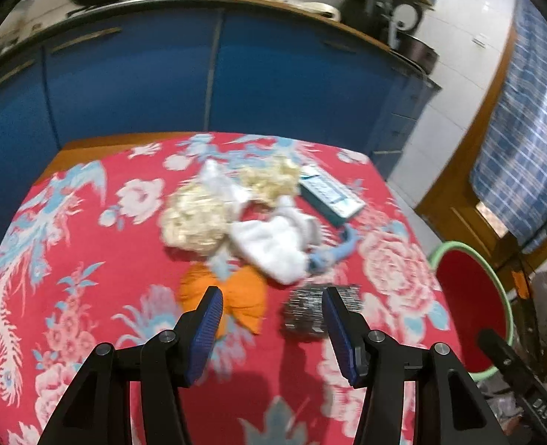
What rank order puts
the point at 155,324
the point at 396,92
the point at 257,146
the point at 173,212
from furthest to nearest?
the point at 396,92 → the point at 257,146 → the point at 173,212 → the point at 155,324

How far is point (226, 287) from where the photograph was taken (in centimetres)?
16.4

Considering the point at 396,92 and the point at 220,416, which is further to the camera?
the point at 396,92

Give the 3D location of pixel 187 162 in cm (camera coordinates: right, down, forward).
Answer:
(-11.3, -7.9, 28.2)

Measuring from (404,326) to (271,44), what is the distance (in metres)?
0.616

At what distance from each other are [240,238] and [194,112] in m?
0.451

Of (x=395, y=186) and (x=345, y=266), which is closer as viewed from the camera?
(x=345, y=266)

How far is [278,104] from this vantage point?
604 millimetres

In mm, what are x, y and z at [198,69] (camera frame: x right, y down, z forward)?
(-167, -346, 413)

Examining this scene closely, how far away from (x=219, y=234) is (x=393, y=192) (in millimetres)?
1508

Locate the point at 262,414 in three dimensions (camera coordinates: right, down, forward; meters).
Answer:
(-0.008, 0.134, 0.120)

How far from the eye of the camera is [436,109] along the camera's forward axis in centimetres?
98.3

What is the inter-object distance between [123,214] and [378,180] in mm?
367

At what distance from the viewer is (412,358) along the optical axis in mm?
63

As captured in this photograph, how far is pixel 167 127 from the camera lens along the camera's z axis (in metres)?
0.482

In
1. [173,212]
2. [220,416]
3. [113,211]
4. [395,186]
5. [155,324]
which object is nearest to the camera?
[220,416]

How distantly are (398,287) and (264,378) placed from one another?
0.548 ft

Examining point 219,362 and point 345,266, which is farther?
point 345,266

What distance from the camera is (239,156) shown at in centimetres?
31.0

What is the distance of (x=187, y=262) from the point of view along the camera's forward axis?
0.191 metres

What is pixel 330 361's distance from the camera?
0.508ft

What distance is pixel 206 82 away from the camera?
45.0cm

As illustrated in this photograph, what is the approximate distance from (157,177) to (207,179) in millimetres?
83
